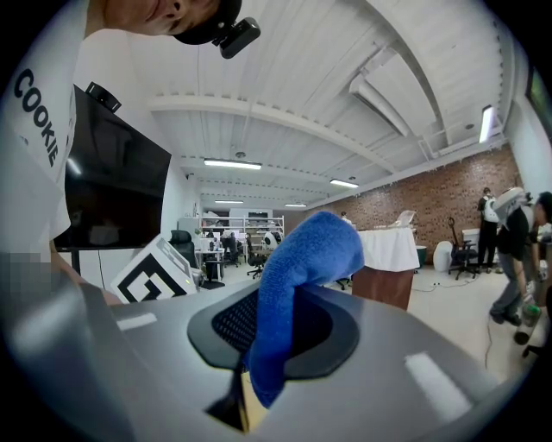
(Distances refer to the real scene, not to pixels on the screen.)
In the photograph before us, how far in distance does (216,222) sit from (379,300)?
478.6cm

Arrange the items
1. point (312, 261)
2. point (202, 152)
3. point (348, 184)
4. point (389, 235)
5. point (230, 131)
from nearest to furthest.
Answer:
point (312, 261), point (389, 235), point (230, 131), point (202, 152), point (348, 184)

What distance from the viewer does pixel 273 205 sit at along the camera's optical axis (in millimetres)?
4920

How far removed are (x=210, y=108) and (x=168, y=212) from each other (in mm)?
2111

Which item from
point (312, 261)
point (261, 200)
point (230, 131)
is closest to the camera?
point (312, 261)

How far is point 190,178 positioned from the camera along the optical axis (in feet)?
11.020

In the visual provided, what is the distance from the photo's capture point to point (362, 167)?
3112mm

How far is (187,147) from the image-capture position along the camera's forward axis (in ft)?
7.371

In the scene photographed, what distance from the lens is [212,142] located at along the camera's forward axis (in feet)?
7.437

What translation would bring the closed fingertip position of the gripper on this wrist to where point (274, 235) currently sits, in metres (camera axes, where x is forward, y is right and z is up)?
(2.531, -0.046, -0.303)

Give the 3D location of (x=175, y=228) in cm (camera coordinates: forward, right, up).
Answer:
(255.9, -234.7, -24.4)

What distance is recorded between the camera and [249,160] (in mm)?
2998

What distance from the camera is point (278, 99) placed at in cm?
145.4

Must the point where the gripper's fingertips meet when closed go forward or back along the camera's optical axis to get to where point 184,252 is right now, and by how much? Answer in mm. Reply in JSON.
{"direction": "forward", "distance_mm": 1341}

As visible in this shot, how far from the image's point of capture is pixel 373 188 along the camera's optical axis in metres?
3.678

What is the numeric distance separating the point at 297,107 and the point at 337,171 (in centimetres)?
243.3

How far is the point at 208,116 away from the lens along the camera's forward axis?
63.99 inches

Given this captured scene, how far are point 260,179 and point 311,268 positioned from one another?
420.9 centimetres

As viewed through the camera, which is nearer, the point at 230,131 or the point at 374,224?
the point at 230,131

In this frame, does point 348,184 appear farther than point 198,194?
No

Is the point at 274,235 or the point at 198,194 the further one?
the point at 198,194

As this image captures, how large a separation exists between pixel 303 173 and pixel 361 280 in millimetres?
3374

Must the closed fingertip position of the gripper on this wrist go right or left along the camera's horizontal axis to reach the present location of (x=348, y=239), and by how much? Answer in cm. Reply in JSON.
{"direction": "right", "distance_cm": 6.1}

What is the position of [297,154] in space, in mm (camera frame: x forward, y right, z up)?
(2796, 473, 1459)

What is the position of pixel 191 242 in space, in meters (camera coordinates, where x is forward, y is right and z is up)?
(1.643, -1.211, -0.346)

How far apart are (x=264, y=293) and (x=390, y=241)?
2.761 feet

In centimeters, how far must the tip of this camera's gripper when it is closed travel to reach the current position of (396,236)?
83.1
